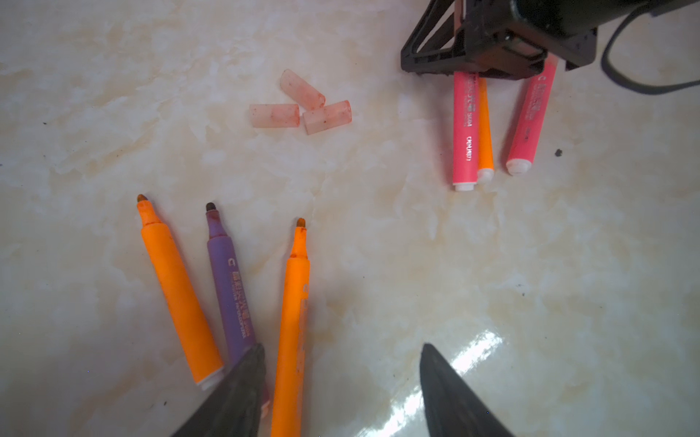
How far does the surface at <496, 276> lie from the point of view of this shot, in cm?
16.5 centimeters

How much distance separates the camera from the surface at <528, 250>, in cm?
17.1 centimeters

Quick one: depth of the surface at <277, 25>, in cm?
22.2 centimeters

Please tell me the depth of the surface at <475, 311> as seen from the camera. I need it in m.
0.158 meters

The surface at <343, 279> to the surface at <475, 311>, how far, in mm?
88 millimeters

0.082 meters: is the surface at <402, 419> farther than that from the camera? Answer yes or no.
yes

